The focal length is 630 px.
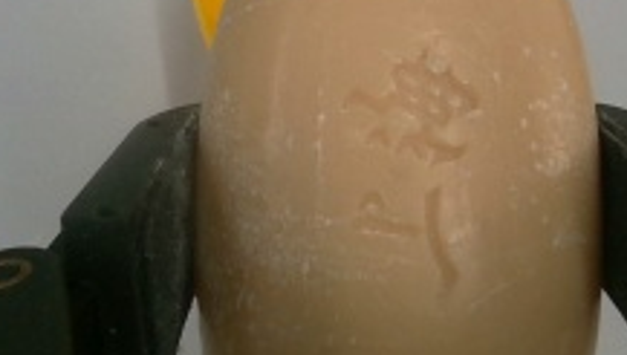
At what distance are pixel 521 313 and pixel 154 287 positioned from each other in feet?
0.13

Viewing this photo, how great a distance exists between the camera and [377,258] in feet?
0.22

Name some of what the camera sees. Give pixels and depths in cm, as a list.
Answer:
- soap bar [403,174]: 6.8 cm

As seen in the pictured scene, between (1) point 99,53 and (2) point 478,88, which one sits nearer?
(2) point 478,88

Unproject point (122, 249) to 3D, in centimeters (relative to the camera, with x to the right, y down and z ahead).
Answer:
(-1.9, 0.7, 6.5)

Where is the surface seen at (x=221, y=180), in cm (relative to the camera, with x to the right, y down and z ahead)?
(-1.1, 0.0, 7.6)

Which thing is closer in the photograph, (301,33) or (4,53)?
(301,33)

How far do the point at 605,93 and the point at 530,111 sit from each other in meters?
0.15

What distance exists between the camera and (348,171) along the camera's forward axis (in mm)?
68

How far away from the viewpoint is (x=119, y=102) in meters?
0.19

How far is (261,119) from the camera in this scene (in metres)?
0.07

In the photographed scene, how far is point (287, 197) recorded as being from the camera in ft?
0.23

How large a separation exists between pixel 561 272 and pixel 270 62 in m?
0.04

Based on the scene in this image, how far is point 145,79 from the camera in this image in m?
0.19

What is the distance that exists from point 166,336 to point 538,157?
47 mm

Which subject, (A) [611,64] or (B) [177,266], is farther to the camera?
(A) [611,64]

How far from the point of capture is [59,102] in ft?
0.62

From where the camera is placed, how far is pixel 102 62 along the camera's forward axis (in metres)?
0.19
